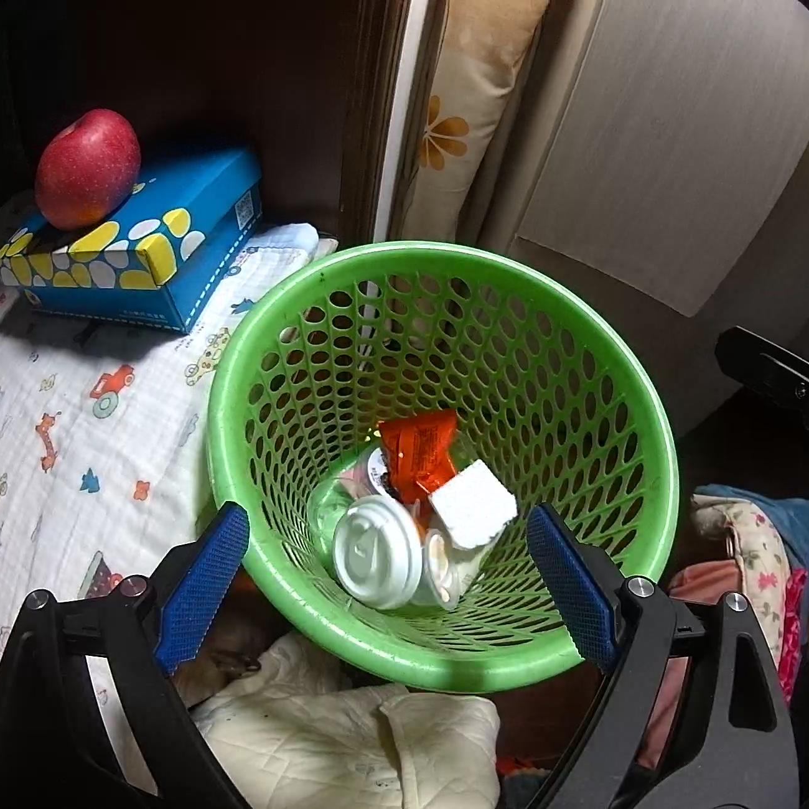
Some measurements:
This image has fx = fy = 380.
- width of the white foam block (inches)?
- 2.4 inches.
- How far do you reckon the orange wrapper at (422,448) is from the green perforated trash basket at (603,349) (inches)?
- 7.5 inches.
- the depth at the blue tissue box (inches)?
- 7.1 inches.
